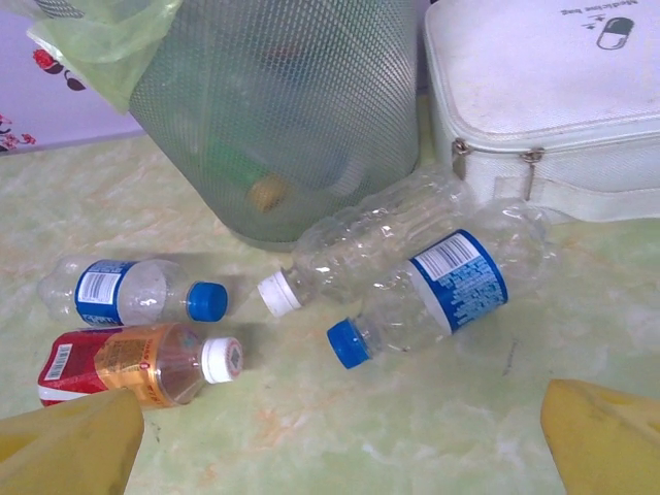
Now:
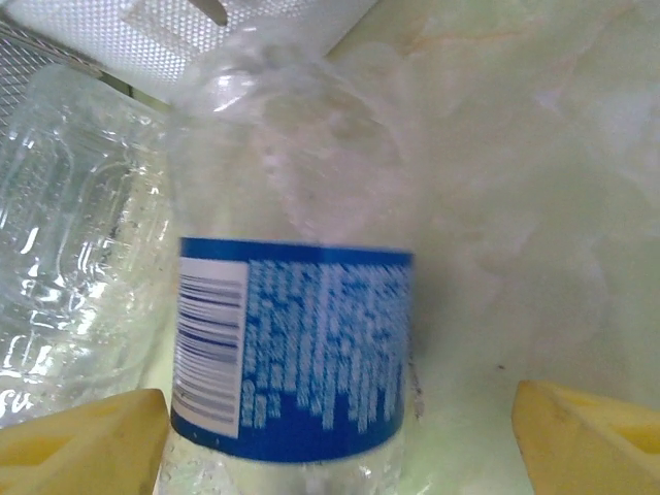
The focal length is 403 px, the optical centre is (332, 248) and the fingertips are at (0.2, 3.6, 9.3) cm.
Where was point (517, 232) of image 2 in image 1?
[580, 329]
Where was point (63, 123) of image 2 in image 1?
[445, 187]
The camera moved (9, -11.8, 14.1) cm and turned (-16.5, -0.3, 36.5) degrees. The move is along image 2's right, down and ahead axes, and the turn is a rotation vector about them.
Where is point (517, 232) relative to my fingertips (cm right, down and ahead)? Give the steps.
In image 1: (580, 329)
Lens distortion: small
Corrected for the turn = (580, 329) rotated by (16.5, 0.3, -36.5) degrees = (556, 48)
Shift in y = 48 − 232 = -184 px
Pixels from centre = 48 − 248 = -200 px
Depth = (focal length × move down − pixels from centre × move ahead) / shift = (403 × (-11.8) − (-200) × 14.1) / (-184) = (-4755.4 − (-2820)) / (-184) = -1935.4 / (-184) = 10.5 cm
Right of the camera = (x − centre x) × depth / focal length = (517 − 332) × 10.5 / 403 = 4.8 cm
Down from the camera = (y − centre y) × depth / focal length = (232 − 248) × 10.5 / 403 = -0.4 cm
Offset = (right, down, depth) − fingertips = (4.8, -0.4, 10.5) − (0.2, 3.6, 9.3) = (4.6, -4.0, 1.2) cm
Would the fingertips close on that exact spot? no
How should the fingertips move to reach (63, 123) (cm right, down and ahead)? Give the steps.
In image 1: (445, 187)
Lens distortion: small
Corrected for the turn = (445, 187) rotated by (16.5, 0.3, -36.5) degrees = (356, 2)
Shift in x = 356 − 63 = 293 px
Pixels from centre = 356 − 332 = 24 px
Depth = (focal length × move right − pixels from centre × move ahead) / shift = (403 × 9 − 24 × 14.1) / 293 = (3627 − 338.4) / 293 = 3288.6 / 293 = 11.2 cm
Right of the camera = (x − centre x) × depth / focal length = (63 − 332) × 11.2 / 403 = -7.5 cm
Down from the camera = (y − centre y) × depth / focal length = (123 − 248) × 11.2 / 403 = -3.5 cm
Offset = (right, down, depth) − fingertips = (-7.5, -3.5, 11.2) − (0.2, 3.6, 9.3) = (-7.7, -7.1, 1.9) cm
Would the fingertips close on that exact spot? no
